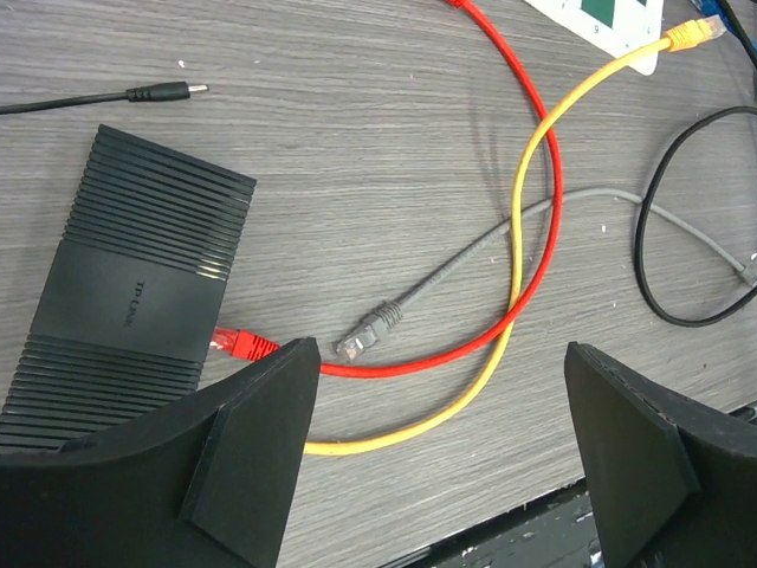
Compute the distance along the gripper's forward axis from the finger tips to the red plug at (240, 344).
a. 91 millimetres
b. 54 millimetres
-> b
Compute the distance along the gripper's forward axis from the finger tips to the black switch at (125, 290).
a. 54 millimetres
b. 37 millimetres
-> a
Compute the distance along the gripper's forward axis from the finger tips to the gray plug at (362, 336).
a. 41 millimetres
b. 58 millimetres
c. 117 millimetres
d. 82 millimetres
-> d
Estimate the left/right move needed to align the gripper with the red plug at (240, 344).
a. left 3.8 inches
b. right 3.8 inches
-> a
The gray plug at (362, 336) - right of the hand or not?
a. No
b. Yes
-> a
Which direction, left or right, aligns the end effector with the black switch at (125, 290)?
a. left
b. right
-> a
